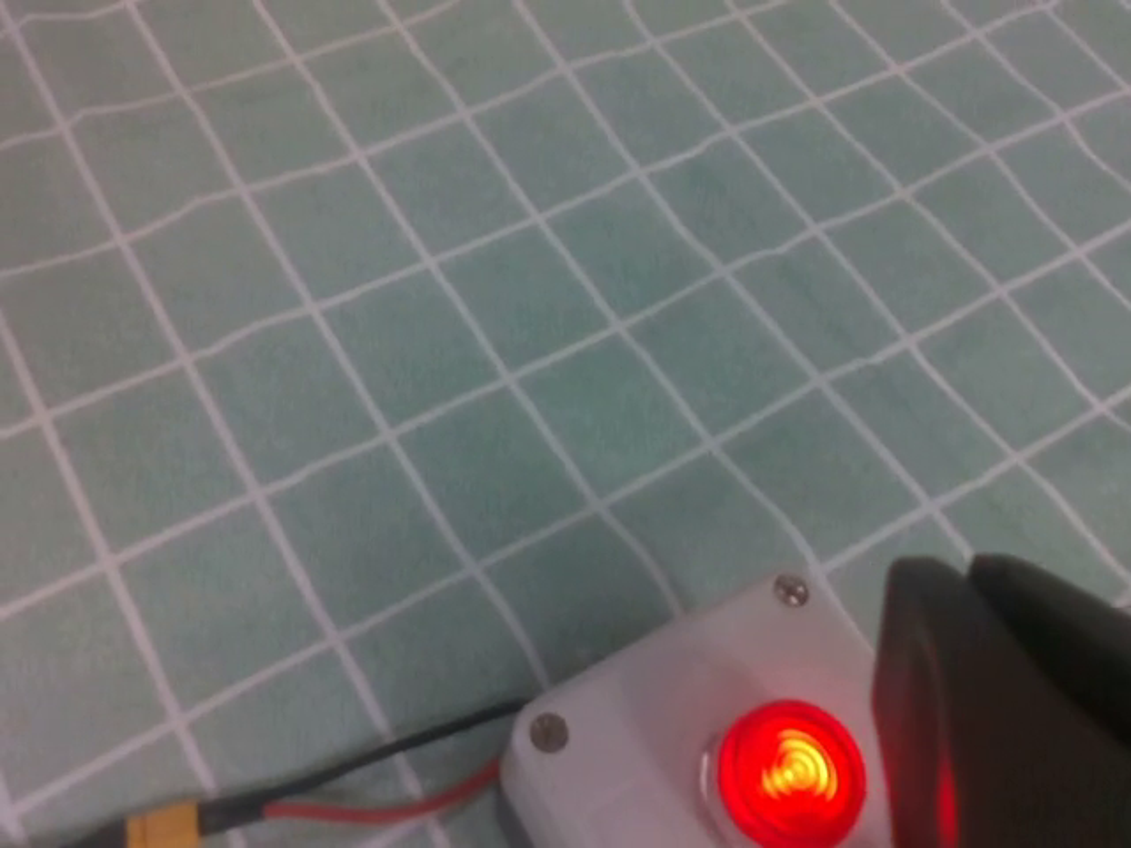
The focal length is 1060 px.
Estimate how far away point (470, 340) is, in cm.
30.8
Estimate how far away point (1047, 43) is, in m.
0.404
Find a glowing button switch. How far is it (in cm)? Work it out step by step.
Pixel: (790, 771)
Edge pixels: (716, 773), (865, 773)
Apparent size = 865 - 716 = 149 px
Real size ~ 2.5 cm
Distance = focal length * real size / apparent size = 1060 * 2.5 / 149 = 17.8 cm
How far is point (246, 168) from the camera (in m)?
0.330
